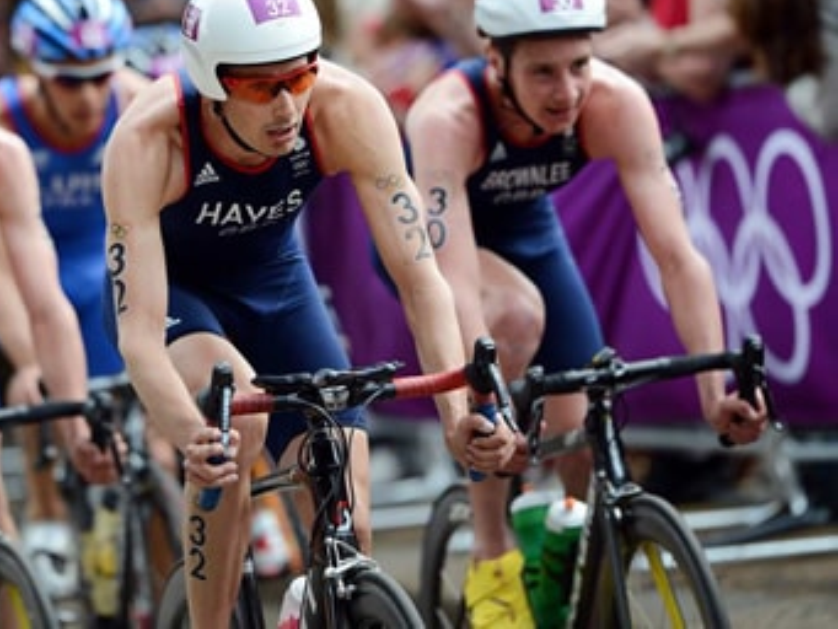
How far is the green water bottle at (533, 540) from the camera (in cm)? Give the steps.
Opposite edges: (559, 486), (528, 599)
True span ≈ 33.2 cm
Span in pixels = √((559 - 528)² + (599 - 486)²) = 117 px
Focal length ≈ 5330 px
Distance from the camera = focal length · true span / span in pixels = 5330 · 33.2 / 117 = 1512.4 cm
